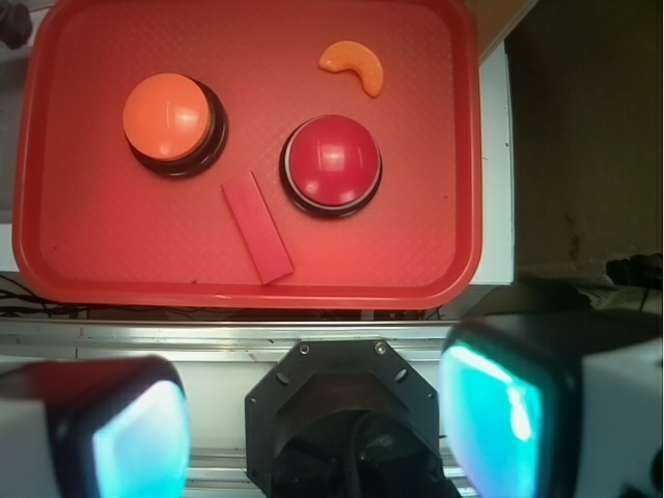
hey which is further back, the red tray @ [458, 156] or the orange button @ [169, 117]
Options: the red tray | the orange button
the red tray
Next, the distance between the orange button @ [169, 117] and the red tray @ [458, 156].
Options: 46.5 centimeters | 24.3 centimeters
24.3 centimeters
Could you estimate how far the red block @ [256, 227] is from the camera?
Options: 28.2 centimeters | 57.2 centimeters
28.2 centimeters
Let me know the depth of the orange crescent @ [354, 62].
Options: 28.6 centimeters | 20.1 centimeters | 14.2 centimeters
28.6 centimeters
Of the red button @ [332, 163] and the spot at pixel [431, 140], which has the smaller depth?
Options: the red button @ [332, 163] | the spot at pixel [431, 140]
the red button @ [332, 163]
distance from camera to the spot at pixel [640, 204]?
Options: 24.6 centimeters | 11.5 centimeters
24.6 centimeters
